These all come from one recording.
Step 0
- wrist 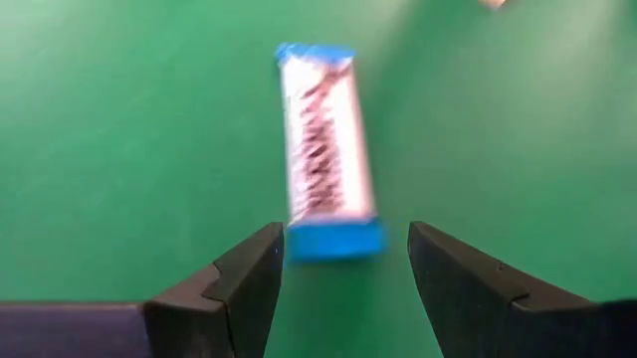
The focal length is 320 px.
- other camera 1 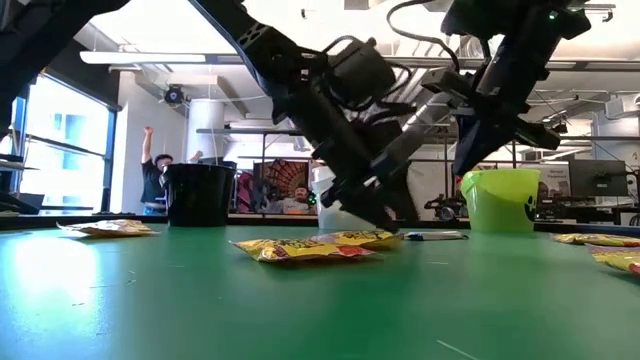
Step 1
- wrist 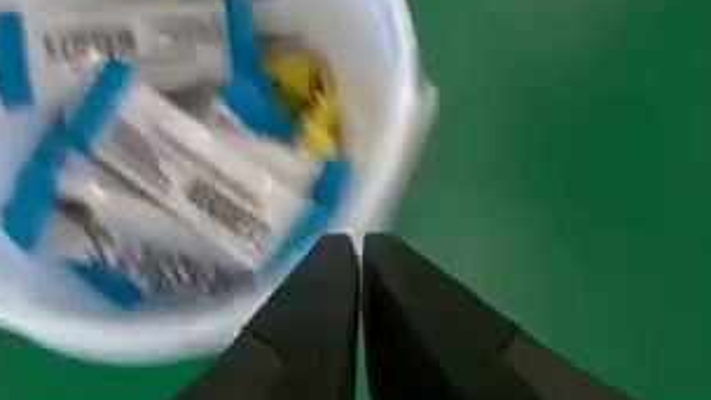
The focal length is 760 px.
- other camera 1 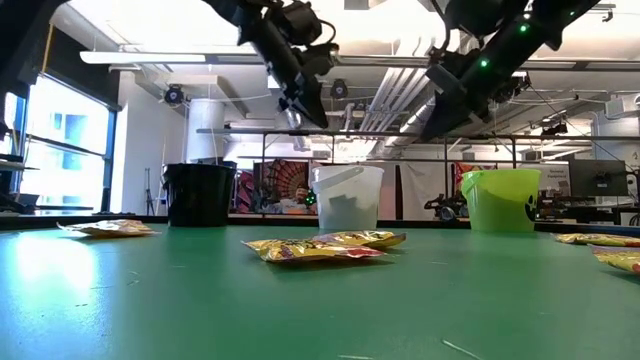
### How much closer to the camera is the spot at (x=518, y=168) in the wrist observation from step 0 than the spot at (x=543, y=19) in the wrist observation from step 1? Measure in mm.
172 mm

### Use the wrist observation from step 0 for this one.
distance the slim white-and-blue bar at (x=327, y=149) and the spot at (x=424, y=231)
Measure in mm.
around 53 mm

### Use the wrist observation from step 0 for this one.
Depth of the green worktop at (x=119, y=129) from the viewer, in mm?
around 121 mm

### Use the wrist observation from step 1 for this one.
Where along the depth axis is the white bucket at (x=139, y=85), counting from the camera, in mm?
around 242 mm

